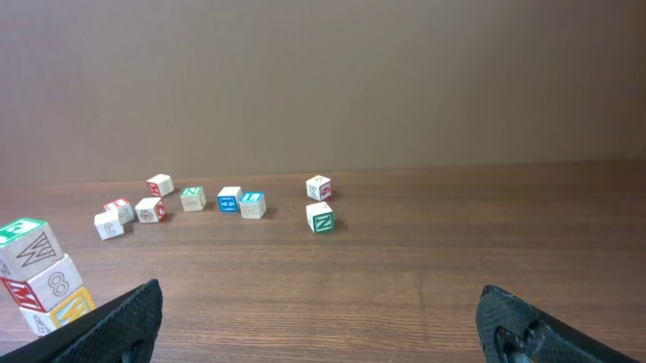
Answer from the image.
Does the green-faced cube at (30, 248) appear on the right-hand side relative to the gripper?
No.
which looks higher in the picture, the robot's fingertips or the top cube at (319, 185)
The top cube at (319, 185).
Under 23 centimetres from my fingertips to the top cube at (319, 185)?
No.
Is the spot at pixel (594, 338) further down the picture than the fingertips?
Yes.
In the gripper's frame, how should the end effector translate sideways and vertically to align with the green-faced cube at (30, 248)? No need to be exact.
Left 0.20 metres, then down 0.06 metres.
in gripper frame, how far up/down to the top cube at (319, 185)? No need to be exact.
Down 0.15 metres.
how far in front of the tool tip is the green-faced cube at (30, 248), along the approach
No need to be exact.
About 0.11 metres.
